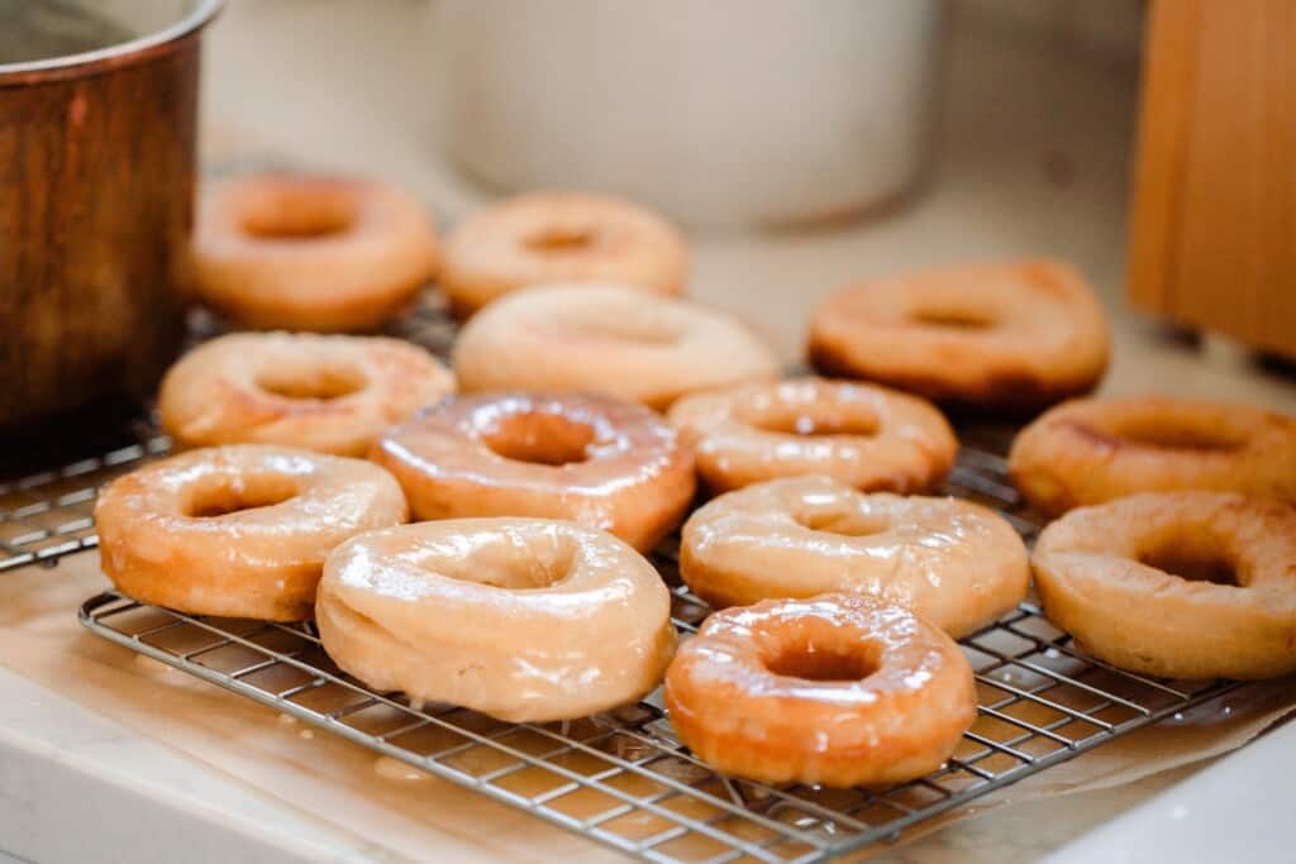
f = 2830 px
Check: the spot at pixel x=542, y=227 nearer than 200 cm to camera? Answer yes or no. yes
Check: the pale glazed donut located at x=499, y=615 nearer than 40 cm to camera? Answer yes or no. no
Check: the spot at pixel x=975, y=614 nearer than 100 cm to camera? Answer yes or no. yes
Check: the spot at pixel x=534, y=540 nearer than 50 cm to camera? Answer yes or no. no
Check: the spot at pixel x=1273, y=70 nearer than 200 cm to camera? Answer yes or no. yes
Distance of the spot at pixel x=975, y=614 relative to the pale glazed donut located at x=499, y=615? Around 139 mm.
